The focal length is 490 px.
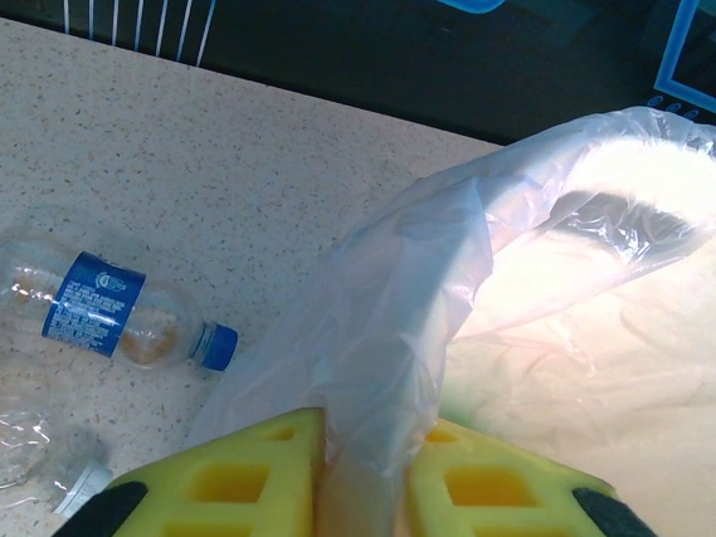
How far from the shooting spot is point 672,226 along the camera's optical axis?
17.5 cm

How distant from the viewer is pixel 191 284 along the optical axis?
37.4cm

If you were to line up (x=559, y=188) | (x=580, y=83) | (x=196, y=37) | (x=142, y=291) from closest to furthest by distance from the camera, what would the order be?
(x=559, y=188), (x=142, y=291), (x=196, y=37), (x=580, y=83)

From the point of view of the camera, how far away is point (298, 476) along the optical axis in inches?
2.59

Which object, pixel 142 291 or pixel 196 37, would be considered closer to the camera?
pixel 142 291

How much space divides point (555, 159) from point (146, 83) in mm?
406

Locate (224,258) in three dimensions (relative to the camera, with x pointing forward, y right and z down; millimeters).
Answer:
(395, -108, -8)

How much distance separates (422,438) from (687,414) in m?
0.236

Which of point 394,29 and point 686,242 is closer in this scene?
point 686,242

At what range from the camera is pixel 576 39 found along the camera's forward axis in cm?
48.8

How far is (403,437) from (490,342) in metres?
0.185

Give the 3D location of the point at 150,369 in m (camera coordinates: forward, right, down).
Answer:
(0.337, -0.144, 0.069)

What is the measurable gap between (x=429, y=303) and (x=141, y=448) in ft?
0.977

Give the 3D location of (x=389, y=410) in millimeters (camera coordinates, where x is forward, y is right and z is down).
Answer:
(76, 5, 22)

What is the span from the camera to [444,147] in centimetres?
57.2

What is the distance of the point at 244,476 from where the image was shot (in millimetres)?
70

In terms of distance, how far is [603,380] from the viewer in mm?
263

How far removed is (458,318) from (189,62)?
45.3 centimetres

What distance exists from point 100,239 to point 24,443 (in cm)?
14.2

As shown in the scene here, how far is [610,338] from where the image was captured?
24.8cm

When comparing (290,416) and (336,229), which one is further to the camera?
(336,229)

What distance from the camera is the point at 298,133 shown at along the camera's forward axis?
48.0 centimetres

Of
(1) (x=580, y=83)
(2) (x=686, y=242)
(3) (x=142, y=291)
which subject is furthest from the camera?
(1) (x=580, y=83)
